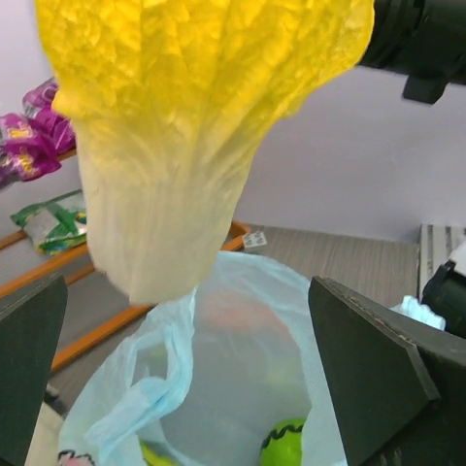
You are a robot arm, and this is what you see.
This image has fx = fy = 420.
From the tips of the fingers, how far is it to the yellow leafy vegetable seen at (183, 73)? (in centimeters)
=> About 7.1 cm straight-line.
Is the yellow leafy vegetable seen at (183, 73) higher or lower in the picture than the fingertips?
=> The yellow leafy vegetable seen at (183, 73) is higher in the picture.
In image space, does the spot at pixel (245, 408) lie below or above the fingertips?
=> In the frame, the spot at pixel (245, 408) is below the fingertips.
